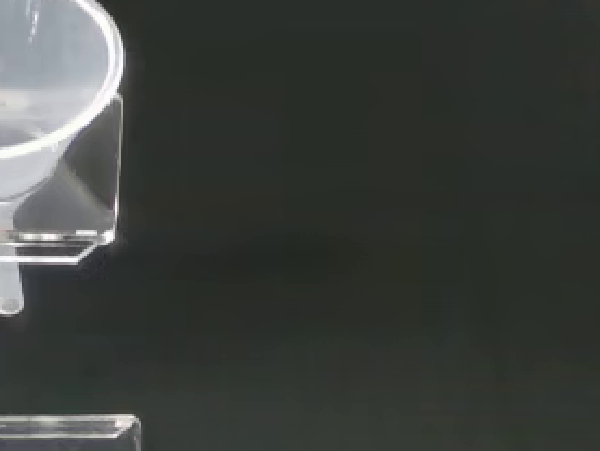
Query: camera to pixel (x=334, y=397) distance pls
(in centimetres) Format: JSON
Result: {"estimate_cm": 59.4}
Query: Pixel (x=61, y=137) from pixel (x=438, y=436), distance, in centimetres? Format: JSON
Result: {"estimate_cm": 27.3}
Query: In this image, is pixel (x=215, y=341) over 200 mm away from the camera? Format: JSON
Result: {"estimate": true}
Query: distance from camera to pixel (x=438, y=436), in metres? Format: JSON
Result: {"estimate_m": 0.581}
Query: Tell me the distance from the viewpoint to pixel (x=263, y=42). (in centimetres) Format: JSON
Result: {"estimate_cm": 81.0}
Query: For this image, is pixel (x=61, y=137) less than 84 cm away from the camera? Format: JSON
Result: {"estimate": true}
